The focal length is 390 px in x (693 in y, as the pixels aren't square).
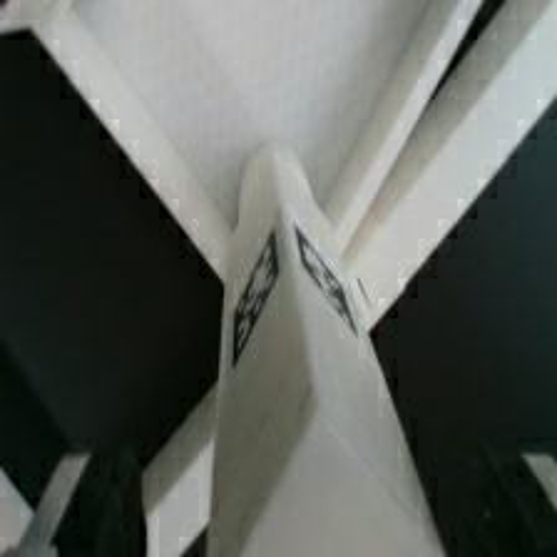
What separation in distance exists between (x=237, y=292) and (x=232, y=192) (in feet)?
0.224

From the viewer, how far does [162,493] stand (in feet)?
0.642

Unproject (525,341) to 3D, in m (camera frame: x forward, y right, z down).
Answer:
(0.223, 0.138, 0.022)

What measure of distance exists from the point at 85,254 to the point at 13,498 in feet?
0.301

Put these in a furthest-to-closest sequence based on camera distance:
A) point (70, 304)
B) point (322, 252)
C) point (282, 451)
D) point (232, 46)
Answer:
point (70, 304)
point (232, 46)
point (322, 252)
point (282, 451)

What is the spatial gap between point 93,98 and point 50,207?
0.059 m

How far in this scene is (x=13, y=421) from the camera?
207mm

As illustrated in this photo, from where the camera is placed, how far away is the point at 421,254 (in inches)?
6.86

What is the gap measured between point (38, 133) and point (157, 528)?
118mm

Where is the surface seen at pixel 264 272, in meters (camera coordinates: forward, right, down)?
(0.107, -0.005, 0.000)

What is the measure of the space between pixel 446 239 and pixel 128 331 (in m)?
0.167

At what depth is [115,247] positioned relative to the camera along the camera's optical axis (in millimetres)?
192

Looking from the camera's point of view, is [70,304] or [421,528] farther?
[70,304]

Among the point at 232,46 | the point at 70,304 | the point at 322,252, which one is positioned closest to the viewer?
the point at 322,252

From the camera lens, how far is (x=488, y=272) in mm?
212

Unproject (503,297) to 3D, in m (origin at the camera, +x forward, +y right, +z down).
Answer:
(0.216, 0.121, 0.007)

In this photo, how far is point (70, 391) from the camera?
0.677 feet

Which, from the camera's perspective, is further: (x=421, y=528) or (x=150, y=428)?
(x=150, y=428)

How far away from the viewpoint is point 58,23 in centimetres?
14.0

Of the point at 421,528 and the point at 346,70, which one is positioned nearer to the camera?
the point at 421,528

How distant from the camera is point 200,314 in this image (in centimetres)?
20.3

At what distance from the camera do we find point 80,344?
0.201 meters

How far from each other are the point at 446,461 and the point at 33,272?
233mm
